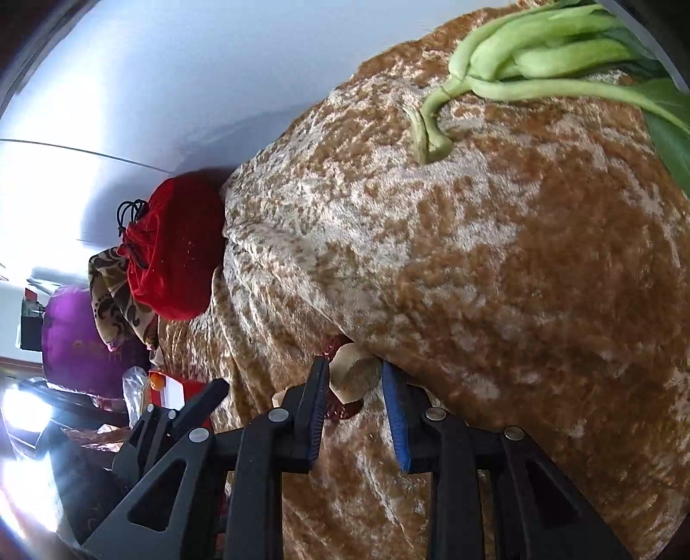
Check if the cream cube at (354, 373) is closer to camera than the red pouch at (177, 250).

Yes

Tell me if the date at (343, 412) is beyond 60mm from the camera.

Yes

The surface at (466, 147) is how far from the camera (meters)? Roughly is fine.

Approximately 0.10m

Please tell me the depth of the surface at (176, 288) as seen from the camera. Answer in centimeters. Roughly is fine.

Approximately 23cm

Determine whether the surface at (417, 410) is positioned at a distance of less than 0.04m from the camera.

No

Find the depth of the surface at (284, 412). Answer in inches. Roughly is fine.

Approximately 3in

